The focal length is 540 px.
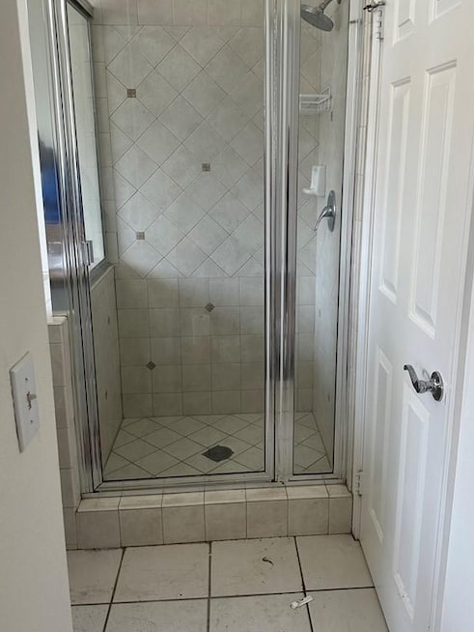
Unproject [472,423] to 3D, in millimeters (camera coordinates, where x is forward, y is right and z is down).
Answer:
(1075, 470, 214)

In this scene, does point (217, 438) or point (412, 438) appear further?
point (217, 438)

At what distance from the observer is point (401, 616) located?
1554mm

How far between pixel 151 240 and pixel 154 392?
28.0 inches

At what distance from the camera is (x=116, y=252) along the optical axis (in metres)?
2.43

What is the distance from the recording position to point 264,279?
2138 mm

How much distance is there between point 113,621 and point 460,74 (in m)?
1.81

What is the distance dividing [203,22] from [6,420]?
2.03 meters

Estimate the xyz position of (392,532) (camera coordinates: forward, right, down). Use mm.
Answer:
(1620, 461, 641)

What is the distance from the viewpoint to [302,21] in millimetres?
1814

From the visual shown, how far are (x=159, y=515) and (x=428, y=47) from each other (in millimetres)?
1763

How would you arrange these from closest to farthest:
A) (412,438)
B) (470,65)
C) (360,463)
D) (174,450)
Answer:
(470,65) → (412,438) → (360,463) → (174,450)

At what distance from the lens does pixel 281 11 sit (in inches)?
70.7

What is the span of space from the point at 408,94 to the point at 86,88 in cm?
127

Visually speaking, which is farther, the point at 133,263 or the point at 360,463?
the point at 133,263

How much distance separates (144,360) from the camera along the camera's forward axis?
255 cm

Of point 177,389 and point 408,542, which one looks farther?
point 177,389

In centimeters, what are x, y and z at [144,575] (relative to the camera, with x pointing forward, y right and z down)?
(195, -32, 90)

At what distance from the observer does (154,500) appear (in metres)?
2.10

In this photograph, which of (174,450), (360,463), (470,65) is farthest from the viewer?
(174,450)

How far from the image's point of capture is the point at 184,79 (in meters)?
2.27

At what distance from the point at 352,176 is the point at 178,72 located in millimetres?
932

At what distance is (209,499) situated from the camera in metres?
2.10
